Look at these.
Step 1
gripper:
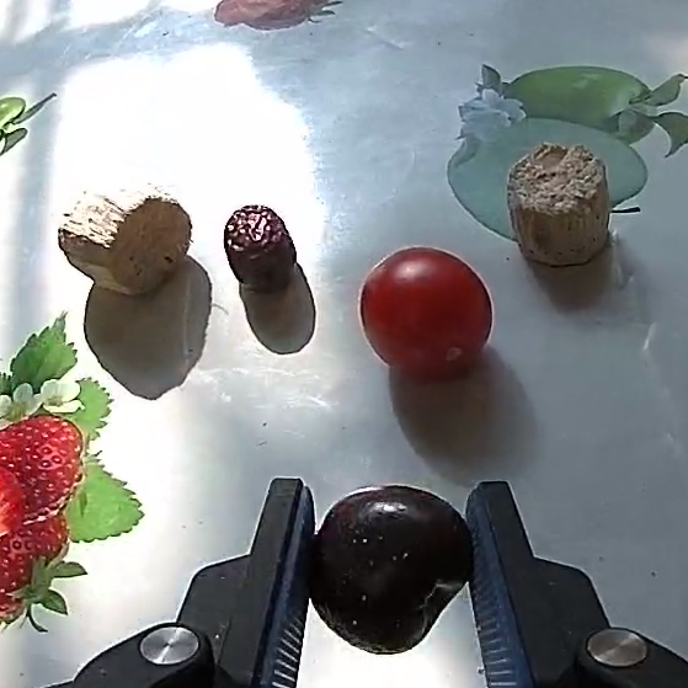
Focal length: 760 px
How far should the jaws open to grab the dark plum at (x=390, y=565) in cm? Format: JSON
{"answer_cm": 2.3}
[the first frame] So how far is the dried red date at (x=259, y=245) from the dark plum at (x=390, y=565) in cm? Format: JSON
{"answer_cm": 11.5}
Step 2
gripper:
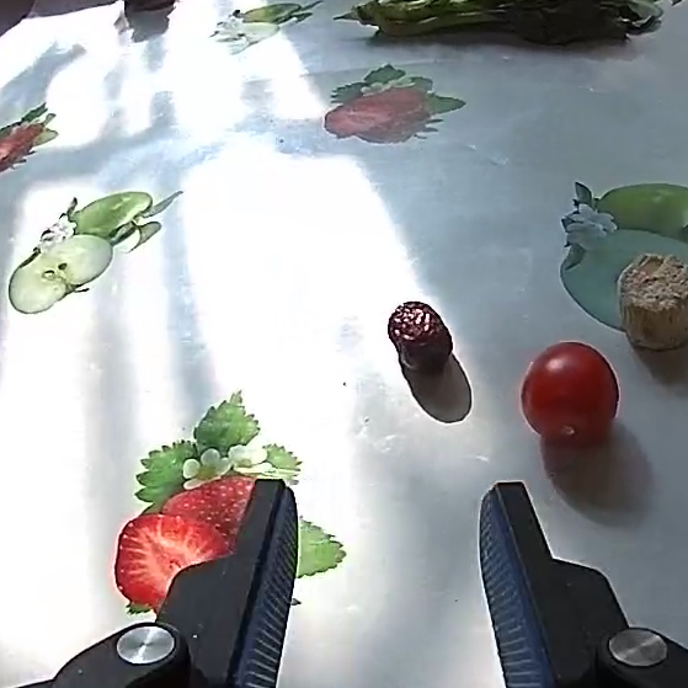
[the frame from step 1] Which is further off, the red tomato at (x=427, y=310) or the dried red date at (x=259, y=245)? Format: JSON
{"answer": "dried red date"}
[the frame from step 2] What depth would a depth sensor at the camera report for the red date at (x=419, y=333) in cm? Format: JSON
{"answer_cm": 25.1}
